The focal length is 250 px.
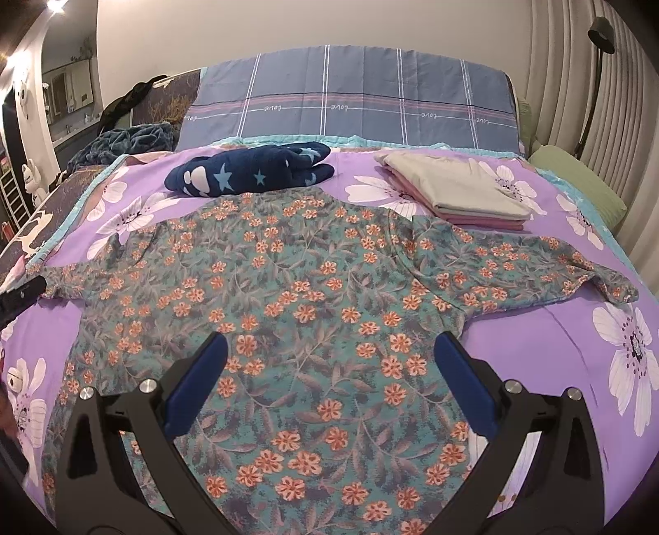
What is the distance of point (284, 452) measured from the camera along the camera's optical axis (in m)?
0.14

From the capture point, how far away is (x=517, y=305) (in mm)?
209

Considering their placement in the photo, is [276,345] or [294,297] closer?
[276,345]

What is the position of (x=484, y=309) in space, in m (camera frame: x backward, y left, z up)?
(-0.210, -0.152, -0.048)

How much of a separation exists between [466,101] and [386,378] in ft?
3.75

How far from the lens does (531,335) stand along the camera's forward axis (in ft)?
0.60

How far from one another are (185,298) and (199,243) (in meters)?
0.10

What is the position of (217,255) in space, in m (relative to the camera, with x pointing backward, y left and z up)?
(-0.292, 0.140, 0.006)

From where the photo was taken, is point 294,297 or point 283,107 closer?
point 294,297

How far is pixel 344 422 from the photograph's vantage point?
0.16 metres

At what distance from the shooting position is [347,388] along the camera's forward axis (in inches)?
6.99

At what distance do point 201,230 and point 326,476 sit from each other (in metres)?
0.34

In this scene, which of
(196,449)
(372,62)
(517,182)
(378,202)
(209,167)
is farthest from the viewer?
(372,62)

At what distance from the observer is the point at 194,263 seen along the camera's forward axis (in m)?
0.28

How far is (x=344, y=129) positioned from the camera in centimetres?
83.6

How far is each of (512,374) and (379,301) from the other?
148 millimetres

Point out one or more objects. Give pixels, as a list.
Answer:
- bed [556,350]

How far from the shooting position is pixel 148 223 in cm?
37.8
